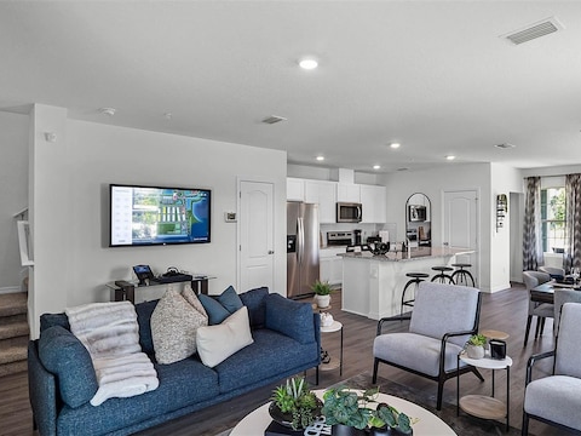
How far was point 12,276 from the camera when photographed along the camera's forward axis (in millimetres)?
5556

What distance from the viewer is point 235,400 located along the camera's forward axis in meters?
3.25

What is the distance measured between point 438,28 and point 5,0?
2.31 metres

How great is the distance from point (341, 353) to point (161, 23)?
317 centimetres

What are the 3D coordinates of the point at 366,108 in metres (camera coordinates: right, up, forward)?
(0.75, 1.08, 3.91)

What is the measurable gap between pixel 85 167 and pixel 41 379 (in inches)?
114

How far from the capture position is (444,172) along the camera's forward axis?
8.20 meters

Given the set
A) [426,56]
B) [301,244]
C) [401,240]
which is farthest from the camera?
[401,240]

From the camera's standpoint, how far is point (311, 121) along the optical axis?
4.46 m

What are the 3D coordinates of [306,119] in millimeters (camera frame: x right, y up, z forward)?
(186, 1076, 4361)

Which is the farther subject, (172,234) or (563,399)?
(172,234)

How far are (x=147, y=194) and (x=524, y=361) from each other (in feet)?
15.1

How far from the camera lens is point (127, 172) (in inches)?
196

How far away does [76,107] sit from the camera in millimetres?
4099

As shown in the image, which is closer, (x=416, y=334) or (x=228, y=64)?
(x=228, y=64)

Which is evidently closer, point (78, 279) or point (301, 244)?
point (78, 279)

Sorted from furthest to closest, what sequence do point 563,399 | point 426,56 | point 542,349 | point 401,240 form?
point 401,240 > point 542,349 > point 426,56 > point 563,399

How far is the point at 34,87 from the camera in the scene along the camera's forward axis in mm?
3529

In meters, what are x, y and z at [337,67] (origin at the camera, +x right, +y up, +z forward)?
(0.34, 1.09, 2.87)

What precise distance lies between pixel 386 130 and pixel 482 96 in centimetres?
148

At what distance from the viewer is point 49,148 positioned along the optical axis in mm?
4159

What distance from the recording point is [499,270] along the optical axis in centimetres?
777

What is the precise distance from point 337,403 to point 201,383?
4.15ft
